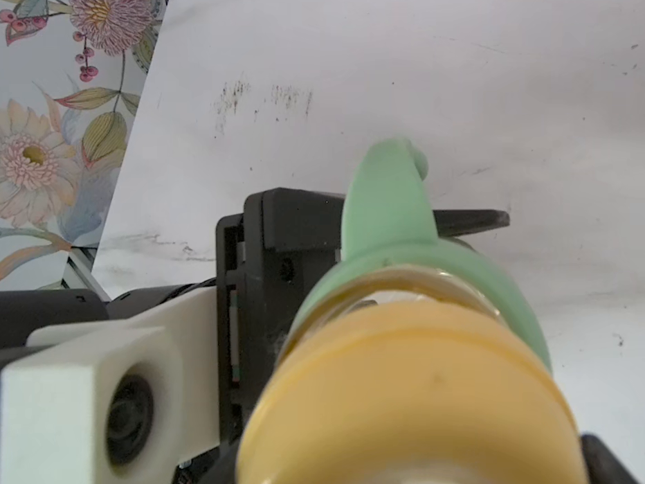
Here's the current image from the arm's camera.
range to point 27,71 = 573 mm.
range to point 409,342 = 73 mm.
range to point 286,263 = 173 mm.
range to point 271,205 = 165 mm.
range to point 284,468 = 72 mm.
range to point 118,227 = 595 mm.
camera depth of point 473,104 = 283 mm.
